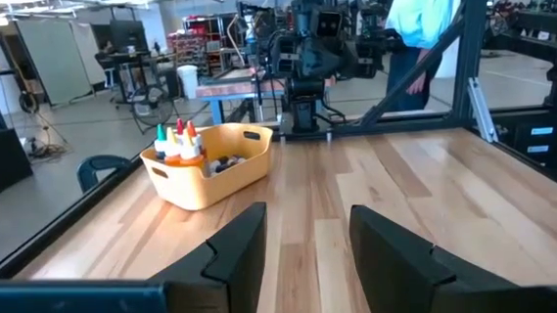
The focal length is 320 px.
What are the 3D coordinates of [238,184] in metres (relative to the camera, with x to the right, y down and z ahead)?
(-0.066, 0.046, 0.526)

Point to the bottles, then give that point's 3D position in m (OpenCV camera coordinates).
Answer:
[175,142], at (-0.154, -0.021, 0.478)

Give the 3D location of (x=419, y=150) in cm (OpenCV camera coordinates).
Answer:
(28.3, -1.3, 62.9)

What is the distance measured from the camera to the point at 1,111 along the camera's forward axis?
3.698m

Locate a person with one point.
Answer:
(416, 22)

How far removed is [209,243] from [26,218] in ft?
9.760

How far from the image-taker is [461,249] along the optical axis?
34.1 cm

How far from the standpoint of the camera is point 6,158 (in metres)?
2.972

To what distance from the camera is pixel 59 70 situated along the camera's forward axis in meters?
4.346

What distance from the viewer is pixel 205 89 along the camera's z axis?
177.0cm

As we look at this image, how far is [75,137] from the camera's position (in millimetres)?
4133

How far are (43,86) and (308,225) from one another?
4.952 metres

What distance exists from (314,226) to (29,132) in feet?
15.347

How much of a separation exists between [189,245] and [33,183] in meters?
3.406

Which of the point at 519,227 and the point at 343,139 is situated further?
the point at 343,139

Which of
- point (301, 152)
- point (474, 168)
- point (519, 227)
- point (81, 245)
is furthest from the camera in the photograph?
point (301, 152)

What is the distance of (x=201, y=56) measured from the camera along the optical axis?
13.842 ft

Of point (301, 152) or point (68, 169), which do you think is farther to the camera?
point (68, 169)

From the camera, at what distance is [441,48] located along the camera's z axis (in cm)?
65.8
